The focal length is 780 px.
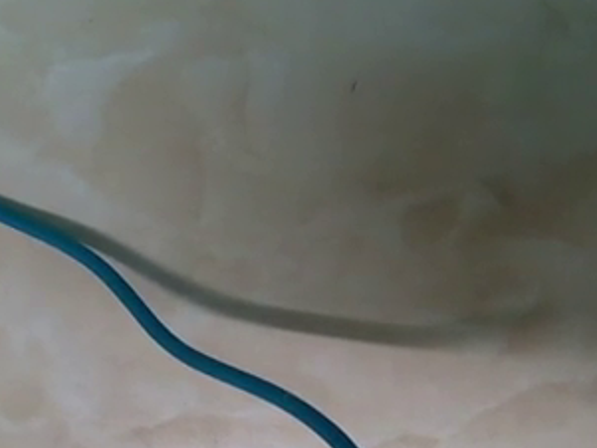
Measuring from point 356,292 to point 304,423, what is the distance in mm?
26

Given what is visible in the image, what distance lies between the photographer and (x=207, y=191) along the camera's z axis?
134 mm

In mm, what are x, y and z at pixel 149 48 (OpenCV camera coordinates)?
(-24, -28, 134)

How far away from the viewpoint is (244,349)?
136 millimetres

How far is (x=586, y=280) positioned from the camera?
0.378 ft

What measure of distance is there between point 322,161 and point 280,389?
0.040 meters

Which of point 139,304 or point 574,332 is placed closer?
point 574,332

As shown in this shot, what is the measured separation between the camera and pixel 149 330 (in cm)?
14.2

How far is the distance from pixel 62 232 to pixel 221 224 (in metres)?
0.032

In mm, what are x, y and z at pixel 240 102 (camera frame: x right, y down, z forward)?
(-9, -19, 130)

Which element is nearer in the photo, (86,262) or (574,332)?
(574,332)

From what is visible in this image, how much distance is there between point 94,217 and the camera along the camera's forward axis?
142 millimetres

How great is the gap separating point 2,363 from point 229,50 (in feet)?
0.250

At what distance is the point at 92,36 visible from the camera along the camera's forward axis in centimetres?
13.8

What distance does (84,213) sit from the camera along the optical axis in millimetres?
143

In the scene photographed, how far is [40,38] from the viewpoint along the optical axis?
0.462ft

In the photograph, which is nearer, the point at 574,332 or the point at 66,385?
the point at 574,332
